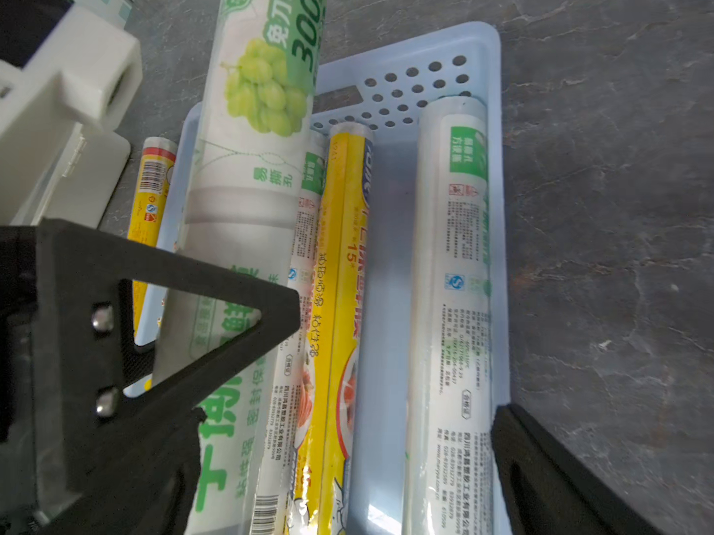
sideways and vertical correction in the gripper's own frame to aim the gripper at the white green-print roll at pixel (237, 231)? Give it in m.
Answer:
Shift 0.041 m to the left and 0.037 m up.
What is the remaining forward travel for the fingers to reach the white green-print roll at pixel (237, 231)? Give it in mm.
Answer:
It's 50 mm.
